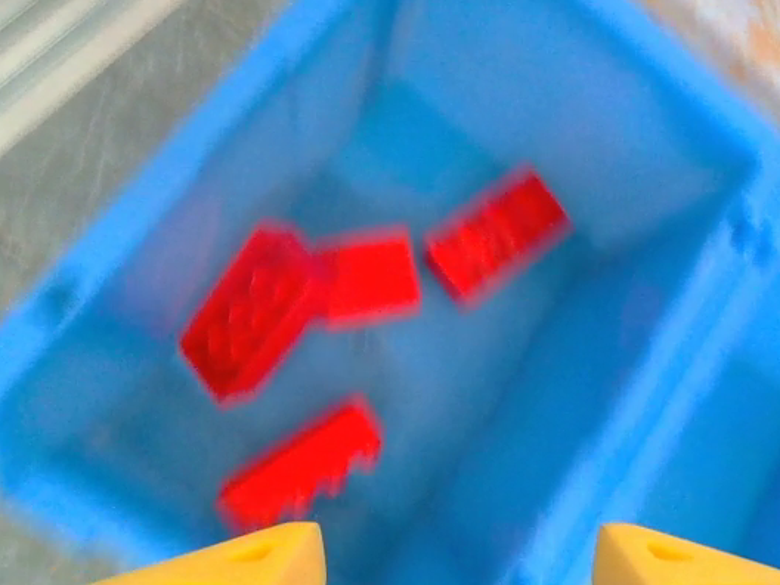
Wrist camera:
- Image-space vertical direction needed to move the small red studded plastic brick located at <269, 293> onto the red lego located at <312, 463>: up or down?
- down
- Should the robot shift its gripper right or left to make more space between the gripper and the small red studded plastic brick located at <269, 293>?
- right
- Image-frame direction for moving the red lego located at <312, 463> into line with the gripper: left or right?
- right
